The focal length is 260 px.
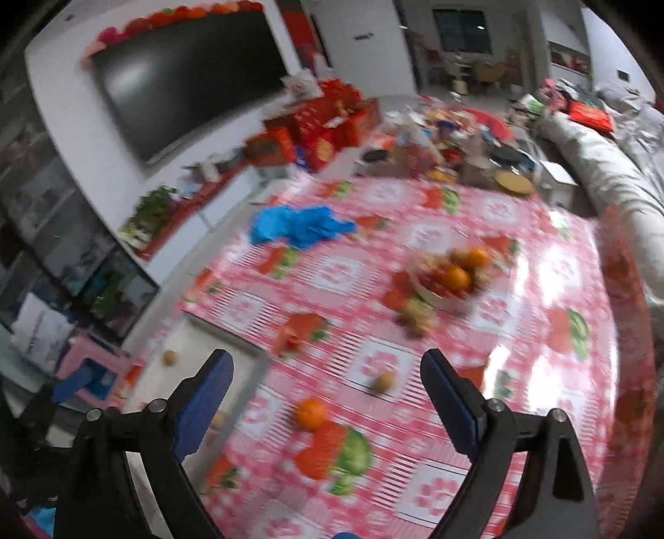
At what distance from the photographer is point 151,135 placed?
4.012ft

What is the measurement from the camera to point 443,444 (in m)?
0.214

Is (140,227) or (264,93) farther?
(264,93)

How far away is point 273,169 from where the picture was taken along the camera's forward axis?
1.828m

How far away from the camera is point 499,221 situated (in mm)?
390

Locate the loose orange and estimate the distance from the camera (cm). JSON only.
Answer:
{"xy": [310, 413], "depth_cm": 25.5}

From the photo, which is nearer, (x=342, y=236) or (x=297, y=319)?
(x=297, y=319)

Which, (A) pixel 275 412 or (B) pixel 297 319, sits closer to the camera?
(A) pixel 275 412

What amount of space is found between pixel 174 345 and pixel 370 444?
1.215 ft

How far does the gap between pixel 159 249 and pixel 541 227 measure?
1.800 meters

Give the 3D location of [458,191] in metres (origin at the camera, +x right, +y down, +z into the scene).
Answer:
(0.284, -0.198, 0.468)

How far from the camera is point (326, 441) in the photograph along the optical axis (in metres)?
0.254

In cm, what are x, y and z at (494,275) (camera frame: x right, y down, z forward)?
(25.7, -1.3, 32.8)

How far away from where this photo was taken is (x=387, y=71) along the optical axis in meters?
3.029

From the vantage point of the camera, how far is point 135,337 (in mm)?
1257

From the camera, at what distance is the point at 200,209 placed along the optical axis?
1.571 m

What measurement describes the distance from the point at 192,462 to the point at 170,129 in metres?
1.950

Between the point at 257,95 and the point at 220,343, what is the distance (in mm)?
2424
